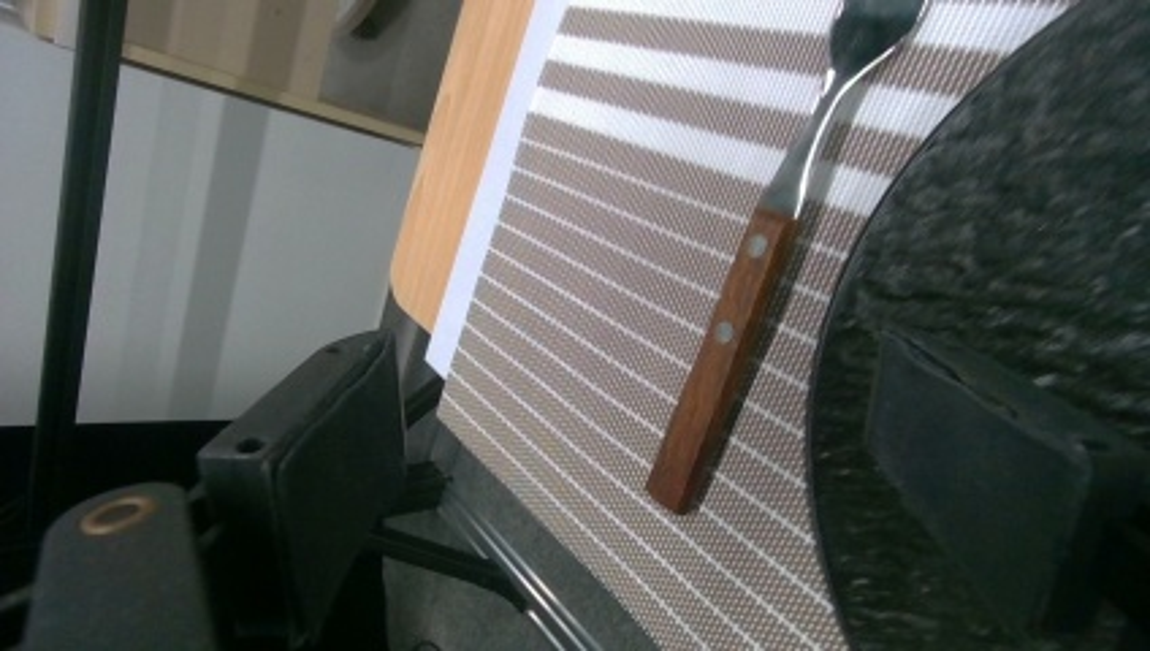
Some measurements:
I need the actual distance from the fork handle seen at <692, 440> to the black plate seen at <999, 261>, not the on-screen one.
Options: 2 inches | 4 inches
4 inches
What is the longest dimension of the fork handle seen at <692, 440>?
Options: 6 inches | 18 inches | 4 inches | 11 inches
4 inches
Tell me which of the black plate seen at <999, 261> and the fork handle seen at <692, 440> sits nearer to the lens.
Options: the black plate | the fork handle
the black plate
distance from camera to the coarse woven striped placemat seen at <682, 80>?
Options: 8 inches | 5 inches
8 inches
